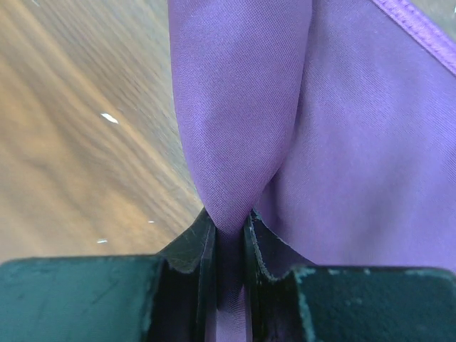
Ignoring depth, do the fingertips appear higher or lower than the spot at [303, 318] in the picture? higher
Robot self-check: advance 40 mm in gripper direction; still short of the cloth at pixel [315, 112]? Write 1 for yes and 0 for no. 0
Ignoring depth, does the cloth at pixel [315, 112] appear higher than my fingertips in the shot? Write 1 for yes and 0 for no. 1
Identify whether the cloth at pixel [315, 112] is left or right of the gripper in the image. right
